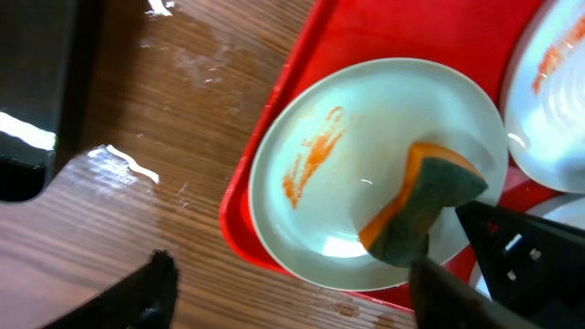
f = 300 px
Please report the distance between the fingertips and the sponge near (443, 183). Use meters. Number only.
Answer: 0.142
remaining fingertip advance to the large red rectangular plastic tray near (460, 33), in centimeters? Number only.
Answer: 13.6
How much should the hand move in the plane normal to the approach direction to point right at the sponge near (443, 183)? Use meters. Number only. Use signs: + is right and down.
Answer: 0.100, 0.024
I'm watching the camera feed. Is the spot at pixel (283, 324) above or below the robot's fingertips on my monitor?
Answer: below
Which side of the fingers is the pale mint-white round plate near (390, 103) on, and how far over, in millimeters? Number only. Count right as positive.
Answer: 67
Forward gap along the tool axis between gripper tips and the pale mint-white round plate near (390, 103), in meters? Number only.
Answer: 0.130
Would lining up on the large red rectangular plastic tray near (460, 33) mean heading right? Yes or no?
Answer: yes
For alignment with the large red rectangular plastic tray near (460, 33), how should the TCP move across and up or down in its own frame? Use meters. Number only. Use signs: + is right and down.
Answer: 0.108, -0.065
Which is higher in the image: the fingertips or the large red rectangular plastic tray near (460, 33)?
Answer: the large red rectangular plastic tray near (460, 33)
